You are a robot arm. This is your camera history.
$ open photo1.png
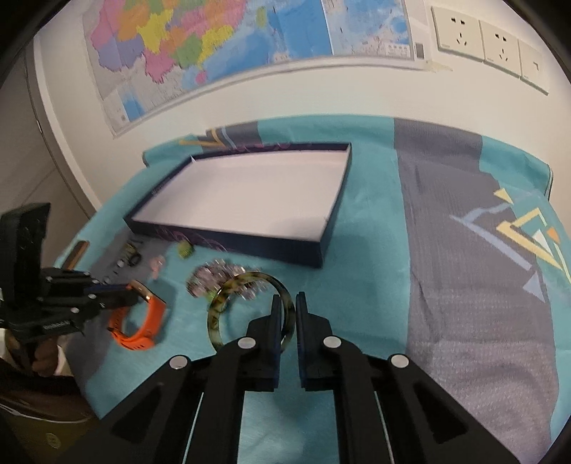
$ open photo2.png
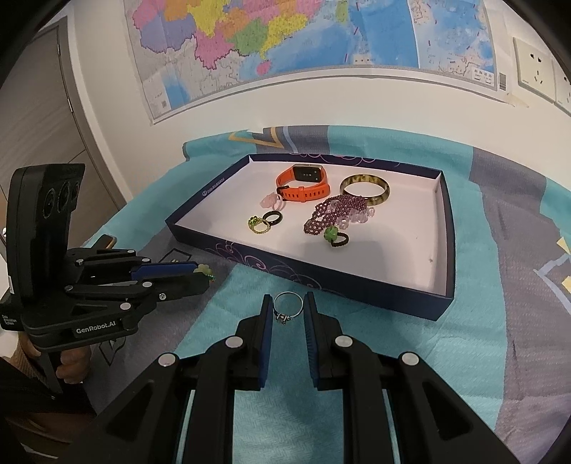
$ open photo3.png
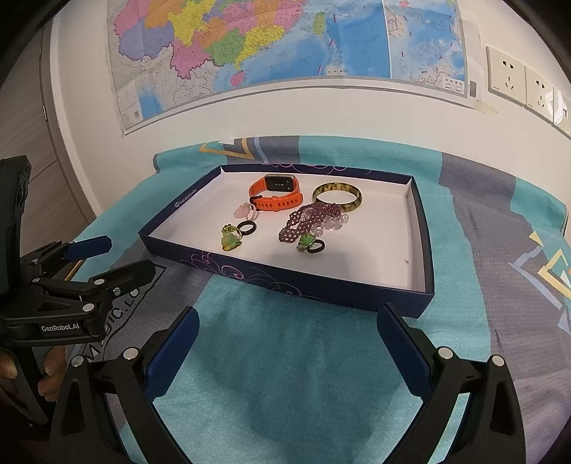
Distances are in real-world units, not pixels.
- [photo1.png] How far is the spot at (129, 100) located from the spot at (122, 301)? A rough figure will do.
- 25 in
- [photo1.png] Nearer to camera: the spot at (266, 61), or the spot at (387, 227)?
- The spot at (387, 227)
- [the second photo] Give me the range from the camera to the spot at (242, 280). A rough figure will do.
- 8 in
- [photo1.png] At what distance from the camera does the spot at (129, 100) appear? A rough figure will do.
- 16 in
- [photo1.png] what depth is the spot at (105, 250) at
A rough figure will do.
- 11 in
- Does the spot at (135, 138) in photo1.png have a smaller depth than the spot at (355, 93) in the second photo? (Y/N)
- N
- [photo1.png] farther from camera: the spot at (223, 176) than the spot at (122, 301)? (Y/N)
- Y
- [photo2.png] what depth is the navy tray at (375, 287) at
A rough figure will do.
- 5 in
